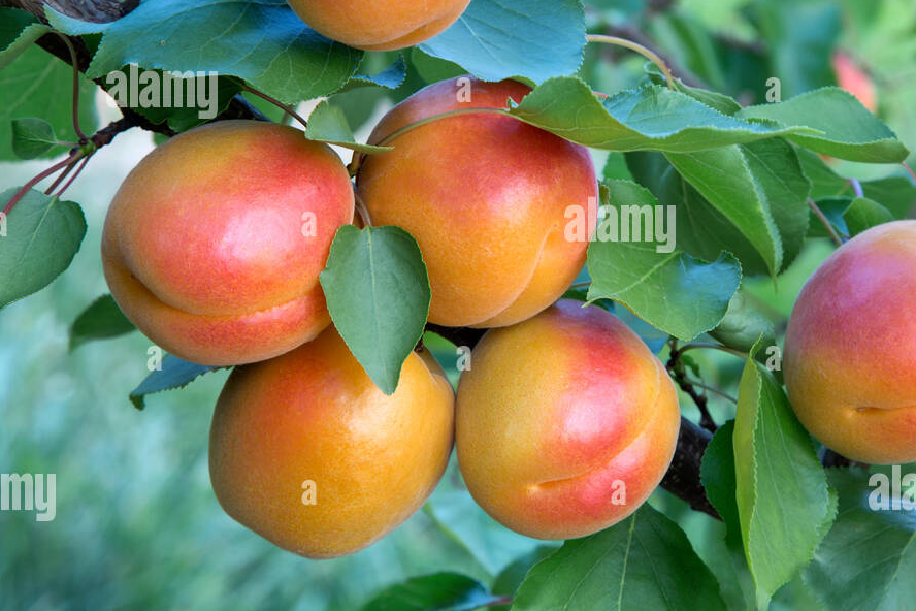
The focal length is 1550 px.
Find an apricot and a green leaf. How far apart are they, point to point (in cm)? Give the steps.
Apricot: at (481, 200), depth ~ 31.3 cm
Green leaf: at (225, 33), depth ~ 31.6 cm
Offset across the image ~ 6.3 cm
Depth offset = 31.6 - 31.3 = 0.3 cm
Total distance = sqrt(offset across the image**2 + depth offset**2) = sqrt(6.3**2 + 0.3**2) = 6.3 cm
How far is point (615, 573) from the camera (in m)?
0.37
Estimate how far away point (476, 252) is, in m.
0.31
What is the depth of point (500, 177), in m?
0.32
